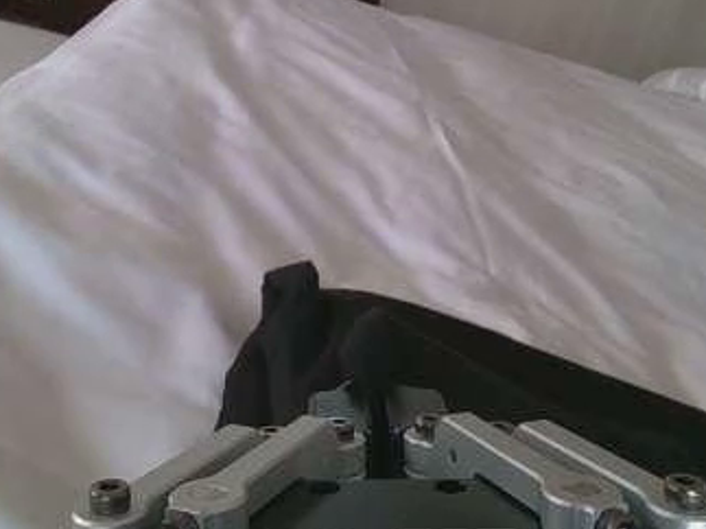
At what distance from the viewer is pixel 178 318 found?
403mm

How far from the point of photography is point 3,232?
42.0cm

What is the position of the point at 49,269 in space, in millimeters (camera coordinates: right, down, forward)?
(-143, 2, 403)

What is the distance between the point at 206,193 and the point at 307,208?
2.86 inches

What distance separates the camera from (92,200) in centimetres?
49.9

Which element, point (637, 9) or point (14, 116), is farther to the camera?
point (637, 9)

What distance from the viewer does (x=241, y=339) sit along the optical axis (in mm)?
406

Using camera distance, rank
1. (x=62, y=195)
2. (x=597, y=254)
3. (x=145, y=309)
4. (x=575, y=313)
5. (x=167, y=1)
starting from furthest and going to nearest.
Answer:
(x=167, y=1) → (x=597, y=254) → (x=575, y=313) → (x=62, y=195) → (x=145, y=309)

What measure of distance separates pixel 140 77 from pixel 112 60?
80 millimetres

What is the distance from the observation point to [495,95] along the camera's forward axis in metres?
1.10

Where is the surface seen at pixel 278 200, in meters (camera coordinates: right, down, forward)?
(-0.051, -0.045, 0.589)

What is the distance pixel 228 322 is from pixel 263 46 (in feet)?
2.23

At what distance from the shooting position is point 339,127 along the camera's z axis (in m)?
0.78

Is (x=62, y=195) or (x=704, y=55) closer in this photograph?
(x=62, y=195)

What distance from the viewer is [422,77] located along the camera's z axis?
1046 mm

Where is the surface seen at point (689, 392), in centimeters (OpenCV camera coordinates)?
(19.5, 7.3, 51.0)

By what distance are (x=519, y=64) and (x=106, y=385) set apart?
1110mm

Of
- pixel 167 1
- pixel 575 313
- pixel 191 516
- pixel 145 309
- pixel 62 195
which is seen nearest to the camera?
pixel 191 516

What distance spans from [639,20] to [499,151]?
10.329ft

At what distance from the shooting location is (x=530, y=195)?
739 millimetres

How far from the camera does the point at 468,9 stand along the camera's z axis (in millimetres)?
3582

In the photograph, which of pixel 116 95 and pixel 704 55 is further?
pixel 704 55

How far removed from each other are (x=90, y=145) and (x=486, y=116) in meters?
0.54
